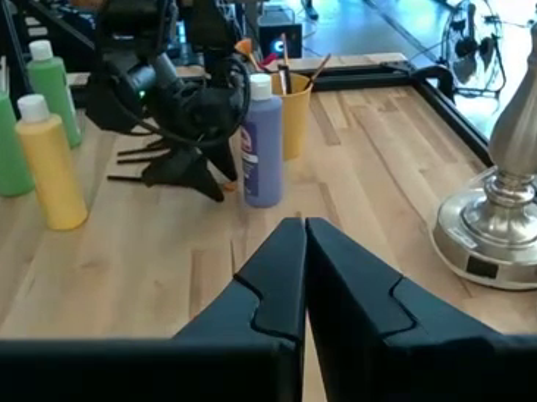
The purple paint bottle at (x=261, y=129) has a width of 1.8 inches.
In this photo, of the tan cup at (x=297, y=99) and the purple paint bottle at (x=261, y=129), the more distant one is the tan cup.
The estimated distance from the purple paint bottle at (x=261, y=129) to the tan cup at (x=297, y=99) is 4.6 inches.
